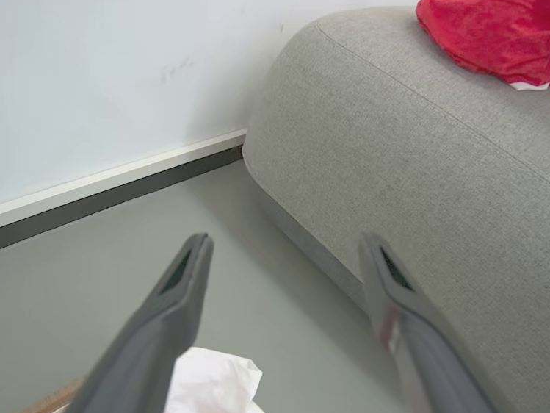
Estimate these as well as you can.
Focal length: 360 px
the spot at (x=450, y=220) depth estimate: 14.1 inches
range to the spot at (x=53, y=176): 17.5 inches
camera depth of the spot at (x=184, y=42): 17.8 inches
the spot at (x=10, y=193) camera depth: 16.4 inches
